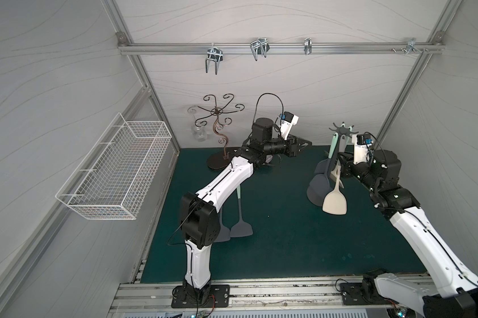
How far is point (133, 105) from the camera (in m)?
0.832
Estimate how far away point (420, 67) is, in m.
0.885
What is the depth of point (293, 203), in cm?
101.6
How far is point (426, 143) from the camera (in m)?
0.888
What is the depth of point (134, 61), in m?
0.848
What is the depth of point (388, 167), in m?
0.513
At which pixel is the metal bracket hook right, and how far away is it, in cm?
(411, 43), 77.9 cm
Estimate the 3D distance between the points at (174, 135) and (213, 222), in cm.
83.8
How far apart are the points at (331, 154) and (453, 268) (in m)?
0.466
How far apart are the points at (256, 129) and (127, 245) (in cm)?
69.2
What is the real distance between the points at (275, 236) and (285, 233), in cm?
4.6
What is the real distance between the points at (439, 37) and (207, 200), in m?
1.032
